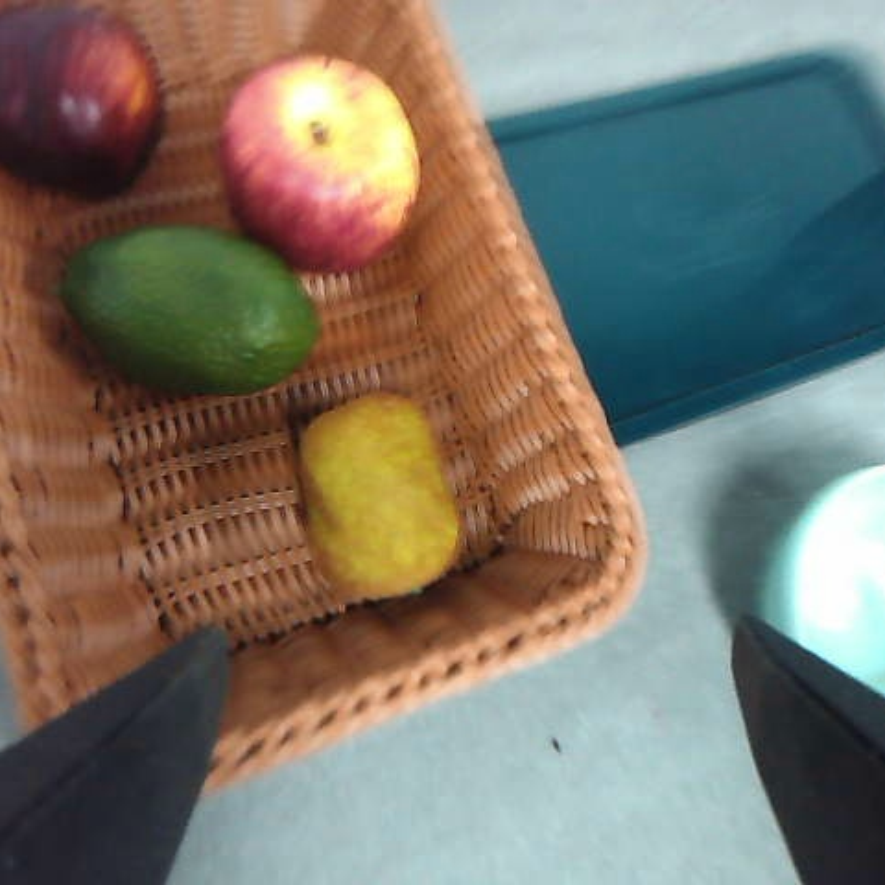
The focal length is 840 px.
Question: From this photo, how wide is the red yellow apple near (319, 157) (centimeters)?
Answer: About 6.6cm across.

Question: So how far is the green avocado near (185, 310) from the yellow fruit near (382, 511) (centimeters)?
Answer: Just about 9.1cm.

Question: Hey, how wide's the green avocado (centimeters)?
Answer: It measures about 5.5cm.

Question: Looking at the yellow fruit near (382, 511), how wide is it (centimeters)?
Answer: 4.7cm, roughly.

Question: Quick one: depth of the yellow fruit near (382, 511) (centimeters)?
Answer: It's roughly 27.4cm from the lens.

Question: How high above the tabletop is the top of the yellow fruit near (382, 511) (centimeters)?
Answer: Its top is 5.6cm up.

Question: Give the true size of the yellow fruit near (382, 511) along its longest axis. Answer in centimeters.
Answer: Probably 6.7cm.

